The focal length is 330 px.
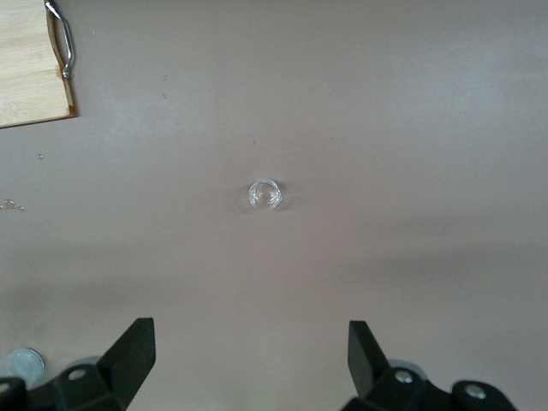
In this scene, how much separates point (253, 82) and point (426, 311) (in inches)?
19.97

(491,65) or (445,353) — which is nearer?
(491,65)

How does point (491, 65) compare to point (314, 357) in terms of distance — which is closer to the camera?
point (491, 65)

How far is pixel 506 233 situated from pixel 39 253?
839 millimetres

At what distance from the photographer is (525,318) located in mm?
600

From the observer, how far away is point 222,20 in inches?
20.72

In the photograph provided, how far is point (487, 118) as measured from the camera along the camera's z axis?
0.541 m

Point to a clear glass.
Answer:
(265, 194)

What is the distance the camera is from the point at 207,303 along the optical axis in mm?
612

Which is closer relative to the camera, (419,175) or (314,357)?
(419,175)

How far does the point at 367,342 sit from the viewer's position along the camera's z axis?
0.419 ft

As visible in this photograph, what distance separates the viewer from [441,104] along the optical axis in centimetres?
53.9

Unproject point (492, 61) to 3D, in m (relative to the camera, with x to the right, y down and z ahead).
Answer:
(0.347, -0.233, 0.525)

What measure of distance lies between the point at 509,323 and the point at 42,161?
88.9 cm

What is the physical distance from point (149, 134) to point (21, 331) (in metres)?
0.462

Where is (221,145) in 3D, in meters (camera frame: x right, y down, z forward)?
(-0.093, -0.103, 0.561)

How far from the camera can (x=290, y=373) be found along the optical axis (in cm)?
63.3

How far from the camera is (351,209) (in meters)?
0.574
